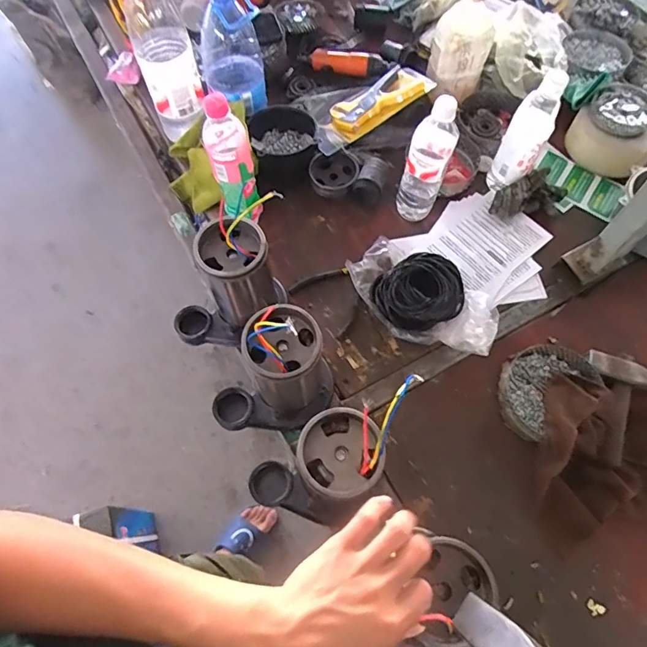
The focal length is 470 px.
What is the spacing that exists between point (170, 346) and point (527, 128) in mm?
1283

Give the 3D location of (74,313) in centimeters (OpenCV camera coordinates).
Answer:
(-89.7, -3.6, 167.9)

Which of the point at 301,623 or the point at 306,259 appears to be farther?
the point at 306,259

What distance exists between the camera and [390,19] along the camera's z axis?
1.044m

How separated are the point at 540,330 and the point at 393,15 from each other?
77.9cm

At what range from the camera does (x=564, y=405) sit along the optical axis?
25.12 inches

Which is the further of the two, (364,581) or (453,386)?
(453,386)

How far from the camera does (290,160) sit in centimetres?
82.9

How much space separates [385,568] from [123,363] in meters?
1.425

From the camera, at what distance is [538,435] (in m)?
0.660

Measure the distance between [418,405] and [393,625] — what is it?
376 mm

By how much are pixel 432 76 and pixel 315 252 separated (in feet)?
1.432

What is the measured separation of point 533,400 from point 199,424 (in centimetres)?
112.1

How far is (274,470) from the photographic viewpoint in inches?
24.57

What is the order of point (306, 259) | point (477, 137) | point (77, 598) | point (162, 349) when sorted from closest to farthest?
1. point (77, 598)
2. point (306, 259)
3. point (477, 137)
4. point (162, 349)

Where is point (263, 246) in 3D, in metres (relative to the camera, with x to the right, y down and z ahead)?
(-0.074, -0.095, 0.579)

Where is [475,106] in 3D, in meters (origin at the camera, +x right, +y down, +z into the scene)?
(0.304, -0.432, 0.931)

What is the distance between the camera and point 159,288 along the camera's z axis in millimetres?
1692

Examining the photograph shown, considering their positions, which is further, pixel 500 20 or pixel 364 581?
pixel 500 20

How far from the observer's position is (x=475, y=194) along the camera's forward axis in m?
0.855

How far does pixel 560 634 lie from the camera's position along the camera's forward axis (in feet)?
1.884

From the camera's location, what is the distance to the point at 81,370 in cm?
157.7

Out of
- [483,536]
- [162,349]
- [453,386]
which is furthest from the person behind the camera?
[162,349]
